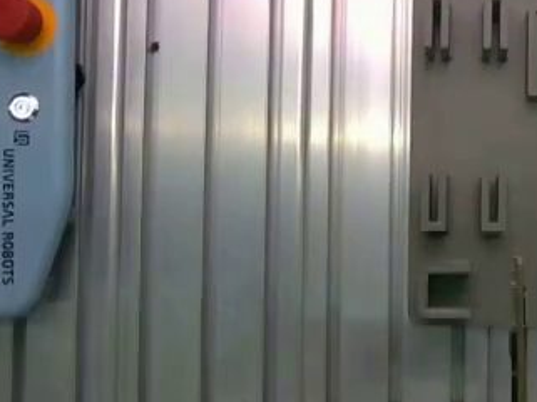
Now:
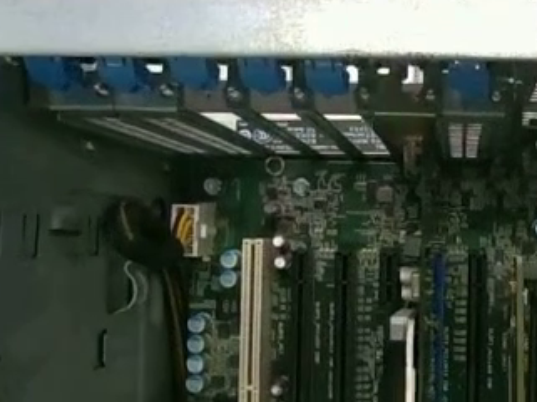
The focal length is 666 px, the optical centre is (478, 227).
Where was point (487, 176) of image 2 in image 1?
out of view
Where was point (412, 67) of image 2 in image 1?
out of view
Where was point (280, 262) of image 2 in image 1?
out of view
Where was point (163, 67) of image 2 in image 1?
out of view
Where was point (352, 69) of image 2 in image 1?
out of view
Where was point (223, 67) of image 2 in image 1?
out of view
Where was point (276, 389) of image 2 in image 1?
out of view
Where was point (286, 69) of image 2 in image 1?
out of view
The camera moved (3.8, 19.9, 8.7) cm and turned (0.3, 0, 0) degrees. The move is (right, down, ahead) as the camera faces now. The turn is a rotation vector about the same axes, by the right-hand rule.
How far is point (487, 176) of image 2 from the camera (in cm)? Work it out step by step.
In image 1: out of view, so can't triangulate
Depth by eye ≈ 31.6 cm
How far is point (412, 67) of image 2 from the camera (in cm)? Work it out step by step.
In image 1: out of view, so can't triangulate
Depth by eye ≈ 20.6 cm
